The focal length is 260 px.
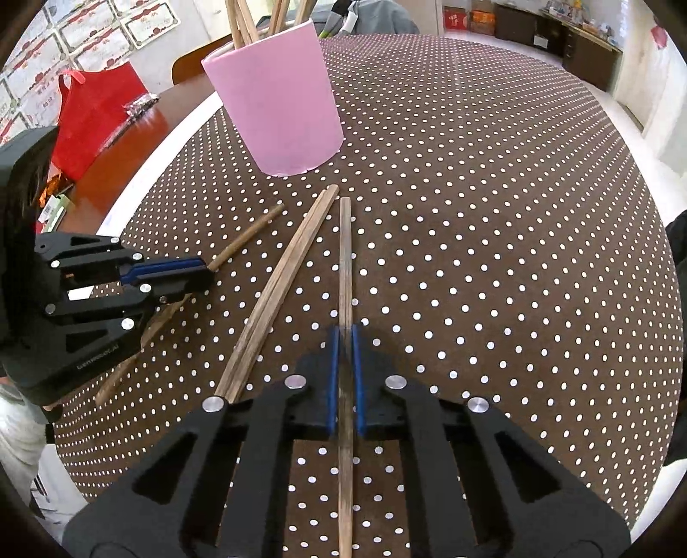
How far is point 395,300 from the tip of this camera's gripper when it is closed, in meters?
0.035

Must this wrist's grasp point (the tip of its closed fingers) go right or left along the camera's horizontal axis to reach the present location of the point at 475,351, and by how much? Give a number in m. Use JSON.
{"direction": "right", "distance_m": 0.067}

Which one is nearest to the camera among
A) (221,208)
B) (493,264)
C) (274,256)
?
(493,264)

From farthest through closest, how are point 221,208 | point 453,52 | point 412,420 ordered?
point 453,52, point 221,208, point 412,420

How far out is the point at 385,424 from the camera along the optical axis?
66 mm

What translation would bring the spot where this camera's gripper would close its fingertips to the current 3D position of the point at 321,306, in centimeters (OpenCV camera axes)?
(-1.3, -1.4, 1.7)

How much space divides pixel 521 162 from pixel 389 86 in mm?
173

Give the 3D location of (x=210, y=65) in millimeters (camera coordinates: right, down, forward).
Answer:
(-82, -124, 113)

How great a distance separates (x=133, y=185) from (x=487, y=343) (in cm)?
43.9

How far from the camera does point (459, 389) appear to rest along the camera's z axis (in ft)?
0.372

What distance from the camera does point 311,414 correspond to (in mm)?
70

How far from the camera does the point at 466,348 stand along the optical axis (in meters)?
0.122

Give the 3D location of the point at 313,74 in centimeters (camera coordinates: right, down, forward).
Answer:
(-1.9, -12.5, 13.9)

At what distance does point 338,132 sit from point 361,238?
0.320 feet

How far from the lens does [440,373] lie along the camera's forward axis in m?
0.119

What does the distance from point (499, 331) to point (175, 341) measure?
0.663 feet

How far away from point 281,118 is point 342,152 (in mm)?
64

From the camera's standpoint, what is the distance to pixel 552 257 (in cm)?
13.1

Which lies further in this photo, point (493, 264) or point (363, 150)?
point (363, 150)

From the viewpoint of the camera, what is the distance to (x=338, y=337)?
11.3 cm

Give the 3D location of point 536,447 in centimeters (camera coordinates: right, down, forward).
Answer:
(5.2, 4.9, 4.4)

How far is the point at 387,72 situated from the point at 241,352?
1.142 feet

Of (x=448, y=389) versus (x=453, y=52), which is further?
(x=453, y=52)

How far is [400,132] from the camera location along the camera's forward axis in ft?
0.667

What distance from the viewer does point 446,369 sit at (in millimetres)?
120

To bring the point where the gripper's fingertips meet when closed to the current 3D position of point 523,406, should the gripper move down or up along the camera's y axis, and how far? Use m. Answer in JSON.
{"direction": "down", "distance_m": 0.036}

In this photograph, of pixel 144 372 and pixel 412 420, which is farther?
pixel 144 372
